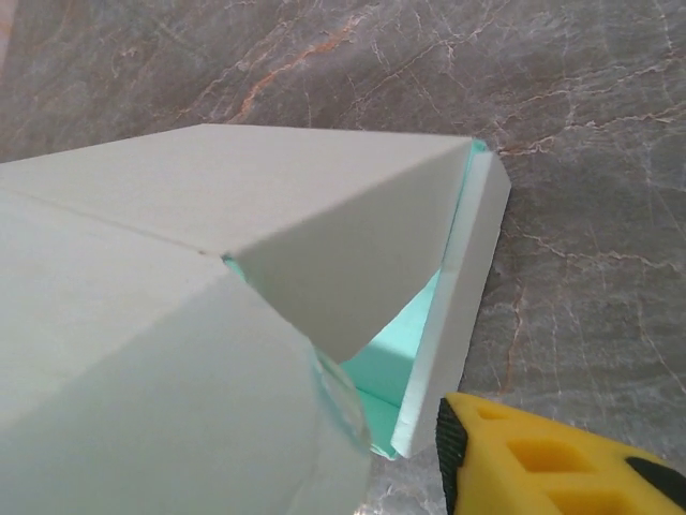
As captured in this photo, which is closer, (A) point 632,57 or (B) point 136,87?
(A) point 632,57

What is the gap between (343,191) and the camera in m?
0.093

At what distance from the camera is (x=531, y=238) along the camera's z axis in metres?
0.160

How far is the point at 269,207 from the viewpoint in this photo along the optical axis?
0.086m

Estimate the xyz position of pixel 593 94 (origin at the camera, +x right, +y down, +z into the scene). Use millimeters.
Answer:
(92, -60, 156)

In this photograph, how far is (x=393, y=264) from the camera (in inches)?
4.37

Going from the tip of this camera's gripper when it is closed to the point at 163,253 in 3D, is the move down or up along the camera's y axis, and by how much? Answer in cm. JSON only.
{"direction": "up", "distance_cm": 3.5}

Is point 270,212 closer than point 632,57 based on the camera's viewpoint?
Yes

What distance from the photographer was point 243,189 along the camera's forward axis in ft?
0.323

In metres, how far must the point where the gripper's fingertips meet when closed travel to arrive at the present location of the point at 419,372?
0.054

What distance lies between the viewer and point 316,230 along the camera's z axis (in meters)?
0.082

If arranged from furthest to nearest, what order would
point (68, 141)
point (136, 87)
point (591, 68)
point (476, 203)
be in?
point (68, 141) > point (136, 87) > point (591, 68) > point (476, 203)

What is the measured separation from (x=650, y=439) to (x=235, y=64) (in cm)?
28.5

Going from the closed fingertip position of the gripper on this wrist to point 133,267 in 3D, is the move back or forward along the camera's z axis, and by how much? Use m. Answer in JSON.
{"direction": "back", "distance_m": 0.025}

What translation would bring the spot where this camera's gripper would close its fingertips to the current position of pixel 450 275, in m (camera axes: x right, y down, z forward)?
(0.034, -0.028, 0.045)

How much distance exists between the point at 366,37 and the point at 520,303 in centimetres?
15.5

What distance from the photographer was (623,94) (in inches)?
5.94

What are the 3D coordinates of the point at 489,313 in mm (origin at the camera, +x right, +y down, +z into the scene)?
(55, 23, 163)

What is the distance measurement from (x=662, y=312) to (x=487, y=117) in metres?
0.098

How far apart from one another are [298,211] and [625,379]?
125 millimetres

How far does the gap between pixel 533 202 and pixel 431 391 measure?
8.2 cm

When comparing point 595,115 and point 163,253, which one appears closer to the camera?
point 163,253

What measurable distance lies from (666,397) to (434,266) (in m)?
0.084

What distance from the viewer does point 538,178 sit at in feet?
0.531

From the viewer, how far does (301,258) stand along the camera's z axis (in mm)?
80

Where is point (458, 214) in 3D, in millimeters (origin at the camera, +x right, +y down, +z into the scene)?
(37, -13, 139)

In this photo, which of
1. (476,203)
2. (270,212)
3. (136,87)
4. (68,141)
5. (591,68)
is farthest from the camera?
(68,141)
